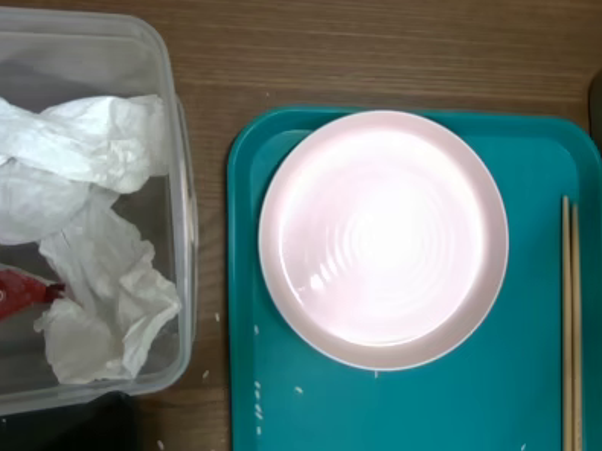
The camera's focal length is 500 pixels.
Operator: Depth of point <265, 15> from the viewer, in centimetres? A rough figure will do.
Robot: 38 centimetres
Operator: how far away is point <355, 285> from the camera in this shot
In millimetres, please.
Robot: 366 millimetres
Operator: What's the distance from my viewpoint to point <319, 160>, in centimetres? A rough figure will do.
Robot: 36 centimetres
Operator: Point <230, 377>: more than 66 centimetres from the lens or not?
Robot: No
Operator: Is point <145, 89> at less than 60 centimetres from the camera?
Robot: Yes
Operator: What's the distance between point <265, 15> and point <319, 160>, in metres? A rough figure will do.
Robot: 0.12 metres
